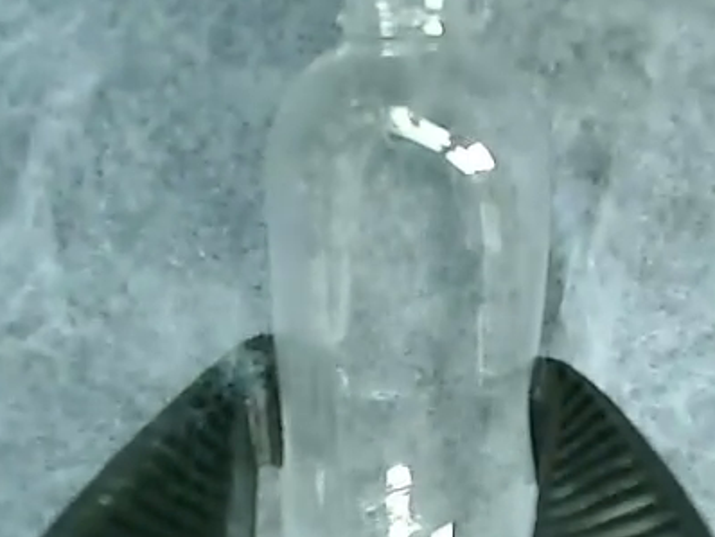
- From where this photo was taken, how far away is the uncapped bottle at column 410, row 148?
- 0.121 m or so.
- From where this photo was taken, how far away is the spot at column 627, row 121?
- 0.126 m or so.
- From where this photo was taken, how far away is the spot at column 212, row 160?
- 0.133 m or so.
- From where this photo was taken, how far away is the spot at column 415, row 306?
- 0.129 m or so.
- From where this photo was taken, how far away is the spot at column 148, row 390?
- 0.146 m or so.
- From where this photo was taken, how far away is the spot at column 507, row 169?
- 0.122 m or so.
